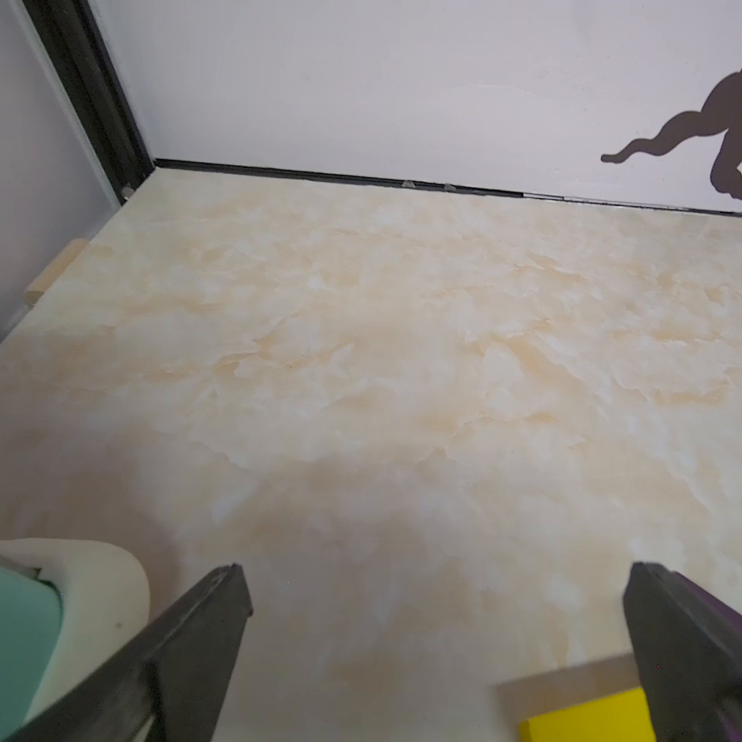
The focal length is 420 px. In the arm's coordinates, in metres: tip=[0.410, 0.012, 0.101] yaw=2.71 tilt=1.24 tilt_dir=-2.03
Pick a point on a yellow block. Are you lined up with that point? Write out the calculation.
Yellow block: at (616, 717)
Going straight down, the gripper lands at: (414, 668)
Error right in the image ≈ 0.068 m
Error up in the image ≈ -0.015 m
Image right, in the arm's axes = (cos(yaw), sin(yaw)) = (cos(2.71), sin(2.71)) = (-0.908, 0.418)
Image up, in the arm's axes = (-sin(yaw), cos(yaw)) = (-0.418, -0.908)
Move = error right * image right + error up * image up = 0.068 * (-0.908, 0.418) + (-0.015) * (-0.418, -0.908) = (-0.055, 0.042) m
New position = tip + move = (0.410, 0.012) + (-0.055, 0.042) = (0.355, 0.054) m
Length of the move = sqrt((-0.055)^2 + 0.042^2) = 0.069 m
Lined up (within 0.02 m)? 0.069 >= 0.02, so no
